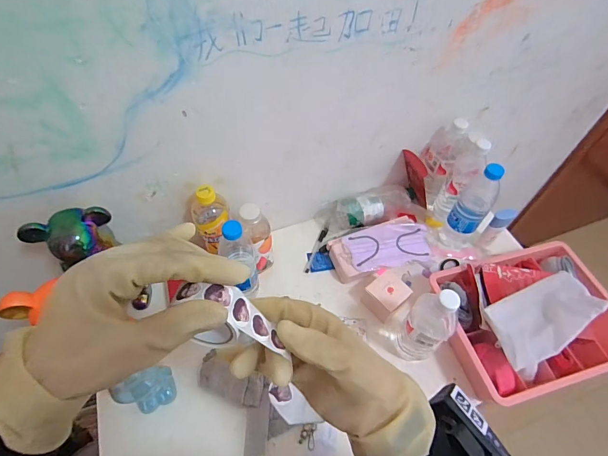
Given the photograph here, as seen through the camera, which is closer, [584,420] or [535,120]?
[535,120]

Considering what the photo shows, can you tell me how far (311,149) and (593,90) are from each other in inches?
28.67

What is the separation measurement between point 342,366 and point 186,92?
405 mm

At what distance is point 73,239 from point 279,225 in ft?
1.298

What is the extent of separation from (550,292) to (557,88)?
473 mm

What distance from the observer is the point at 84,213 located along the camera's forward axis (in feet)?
1.673

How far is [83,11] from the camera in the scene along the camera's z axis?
36.7cm

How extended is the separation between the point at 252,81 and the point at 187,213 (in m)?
0.269

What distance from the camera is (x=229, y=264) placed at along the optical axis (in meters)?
0.239

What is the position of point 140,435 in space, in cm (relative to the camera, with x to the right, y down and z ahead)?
(-26.6, 33.9, 58.5)

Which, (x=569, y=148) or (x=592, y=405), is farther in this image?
(x=592, y=405)

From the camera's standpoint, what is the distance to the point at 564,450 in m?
1.249

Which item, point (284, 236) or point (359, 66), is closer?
point (359, 66)

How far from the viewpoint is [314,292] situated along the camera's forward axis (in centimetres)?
73.9

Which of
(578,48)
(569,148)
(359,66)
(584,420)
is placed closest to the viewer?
(359,66)

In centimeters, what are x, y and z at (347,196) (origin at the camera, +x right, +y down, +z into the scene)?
(9.7, -7.1, 80.4)

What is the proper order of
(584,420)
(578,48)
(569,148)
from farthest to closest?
(584,420) > (569,148) > (578,48)

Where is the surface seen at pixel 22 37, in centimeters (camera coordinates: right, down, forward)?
(-29.7, -20.2, 37.0)

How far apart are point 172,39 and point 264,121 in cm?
18.4

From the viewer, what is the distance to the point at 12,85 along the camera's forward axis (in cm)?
40.1

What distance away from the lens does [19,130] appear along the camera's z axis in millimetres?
439

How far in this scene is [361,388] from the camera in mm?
273

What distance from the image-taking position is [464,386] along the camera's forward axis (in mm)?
645
